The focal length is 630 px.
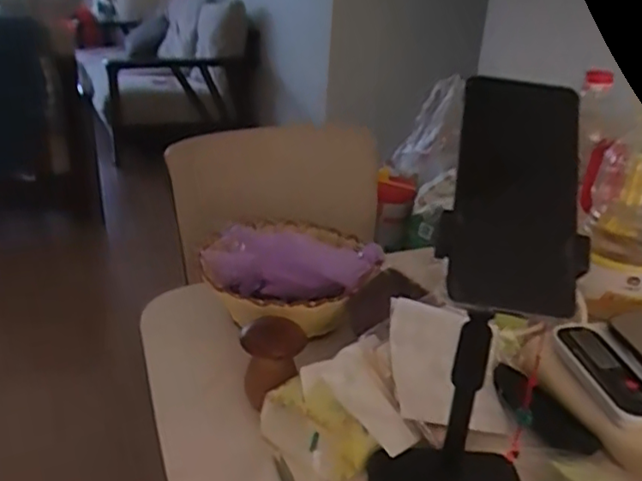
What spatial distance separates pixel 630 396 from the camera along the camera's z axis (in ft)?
1.88

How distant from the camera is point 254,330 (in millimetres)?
593

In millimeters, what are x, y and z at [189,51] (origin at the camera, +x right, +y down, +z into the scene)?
(-469, -671, 2225)

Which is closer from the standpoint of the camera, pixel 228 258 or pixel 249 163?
pixel 228 258

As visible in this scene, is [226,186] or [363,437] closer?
[363,437]

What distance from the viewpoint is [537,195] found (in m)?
0.41

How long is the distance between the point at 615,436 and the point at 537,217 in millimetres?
268

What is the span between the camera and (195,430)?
57.1 centimetres

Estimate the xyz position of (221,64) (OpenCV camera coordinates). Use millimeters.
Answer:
(-363, -643, 2294)

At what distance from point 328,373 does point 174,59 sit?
1.93 metres

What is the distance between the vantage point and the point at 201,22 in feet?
6.90

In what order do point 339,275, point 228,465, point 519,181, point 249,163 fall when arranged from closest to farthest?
point 519,181, point 228,465, point 339,275, point 249,163

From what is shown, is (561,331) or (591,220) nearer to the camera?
(561,331)

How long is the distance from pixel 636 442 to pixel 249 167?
0.76 meters

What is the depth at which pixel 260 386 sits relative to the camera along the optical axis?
0.58 m

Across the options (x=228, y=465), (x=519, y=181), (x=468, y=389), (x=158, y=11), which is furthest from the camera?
(x=158, y=11)

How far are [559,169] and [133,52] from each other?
2.37m

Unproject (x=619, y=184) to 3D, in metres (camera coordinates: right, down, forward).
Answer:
(0.320, -0.060, 0.700)

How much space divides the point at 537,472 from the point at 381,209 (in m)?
0.98

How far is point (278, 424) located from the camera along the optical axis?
0.56m

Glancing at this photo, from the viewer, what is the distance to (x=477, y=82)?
0.42 metres

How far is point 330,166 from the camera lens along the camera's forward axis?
4.063 ft

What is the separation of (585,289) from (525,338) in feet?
0.34
